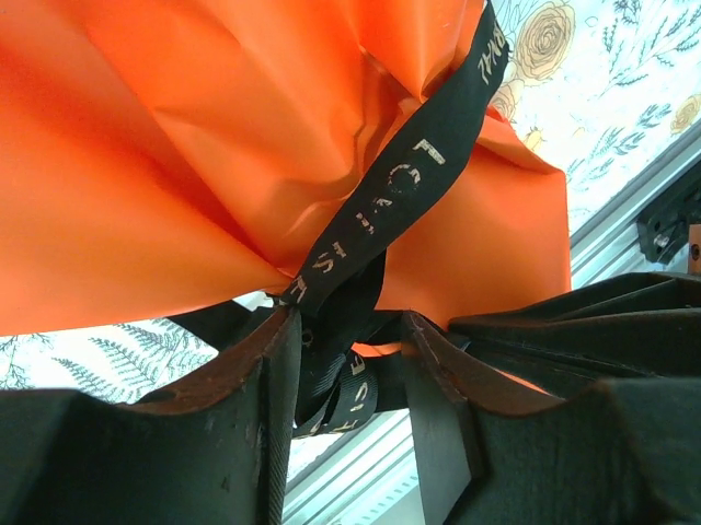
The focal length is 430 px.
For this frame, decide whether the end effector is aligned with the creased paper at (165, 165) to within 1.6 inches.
no
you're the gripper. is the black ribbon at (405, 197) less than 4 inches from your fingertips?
yes
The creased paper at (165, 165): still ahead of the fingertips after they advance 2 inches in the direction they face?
no
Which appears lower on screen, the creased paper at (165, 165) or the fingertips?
the fingertips
